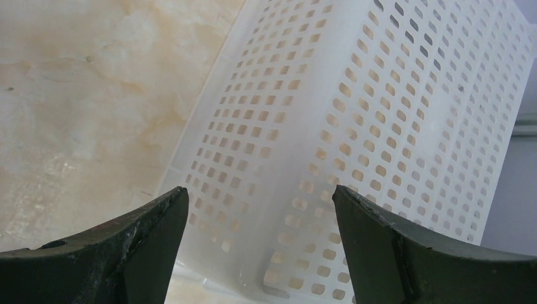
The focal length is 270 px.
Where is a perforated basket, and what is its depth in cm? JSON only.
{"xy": [362, 95], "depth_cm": 15.6}
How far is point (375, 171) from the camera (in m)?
0.17
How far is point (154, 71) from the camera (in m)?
0.20
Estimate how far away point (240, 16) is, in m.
0.23
